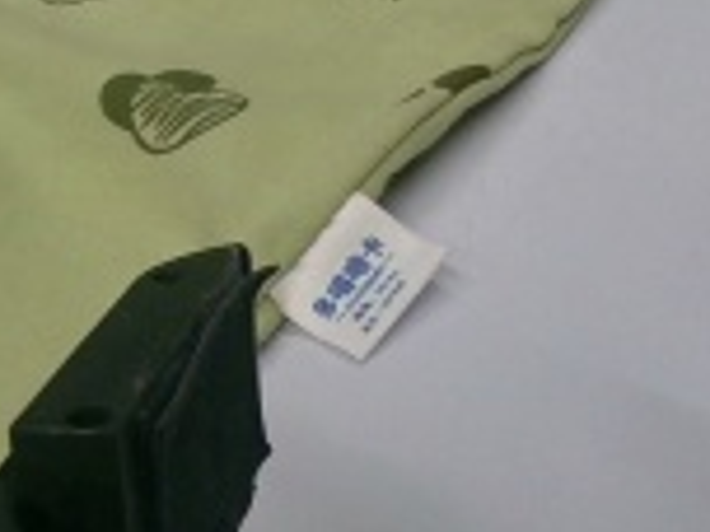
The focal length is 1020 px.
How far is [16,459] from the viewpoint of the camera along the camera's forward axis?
0.236 feet

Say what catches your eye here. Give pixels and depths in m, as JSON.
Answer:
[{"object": "small white label", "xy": [362, 277], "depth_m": 0.174}]

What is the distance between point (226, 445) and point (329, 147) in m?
0.107

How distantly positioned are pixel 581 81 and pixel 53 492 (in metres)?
0.171

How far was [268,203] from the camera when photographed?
18.5cm

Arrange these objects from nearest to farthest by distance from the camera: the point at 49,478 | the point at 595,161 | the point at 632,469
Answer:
the point at 49,478 < the point at 632,469 < the point at 595,161

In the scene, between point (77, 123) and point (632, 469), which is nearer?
point (632, 469)

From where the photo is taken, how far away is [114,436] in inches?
2.76

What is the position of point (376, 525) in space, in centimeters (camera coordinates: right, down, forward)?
(0.3, 3.7, 14.2)

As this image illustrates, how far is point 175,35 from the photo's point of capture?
0.243 m

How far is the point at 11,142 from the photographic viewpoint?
0.697 feet

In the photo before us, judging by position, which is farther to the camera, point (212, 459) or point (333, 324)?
point (333, 324)

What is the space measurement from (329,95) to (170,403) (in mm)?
135

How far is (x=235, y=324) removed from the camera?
0.310ft

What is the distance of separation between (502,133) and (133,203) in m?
0.074

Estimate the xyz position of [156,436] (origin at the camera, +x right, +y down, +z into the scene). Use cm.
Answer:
(-1.4, 1.2, 7.4)

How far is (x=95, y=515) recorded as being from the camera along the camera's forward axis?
72 millimetres

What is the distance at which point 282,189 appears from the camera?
18.6cm
